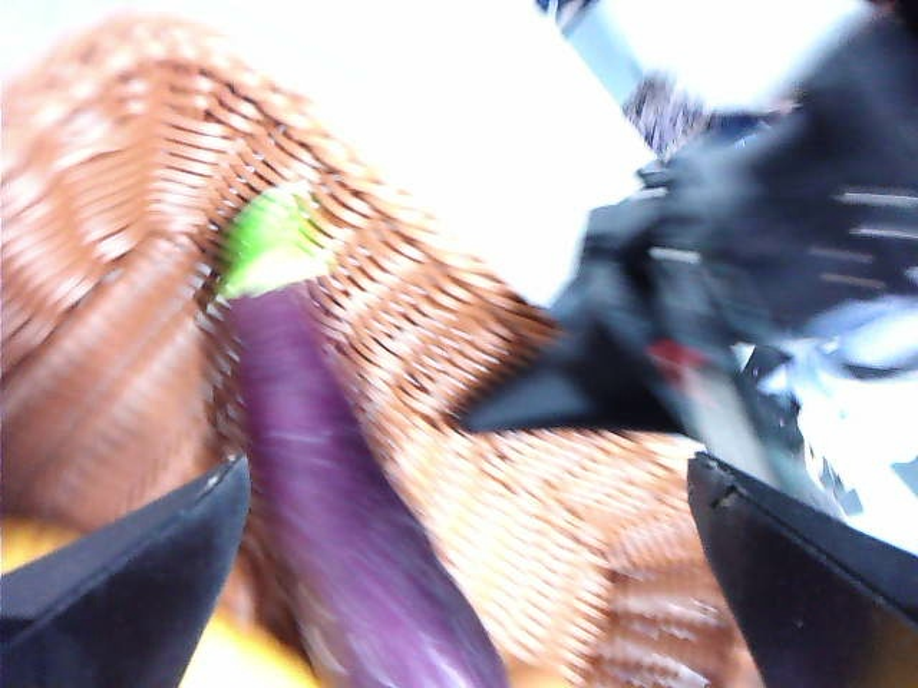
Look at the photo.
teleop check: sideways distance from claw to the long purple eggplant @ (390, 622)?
Left 12 millimetres.
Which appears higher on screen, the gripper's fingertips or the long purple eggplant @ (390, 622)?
The gripper's fingertips.
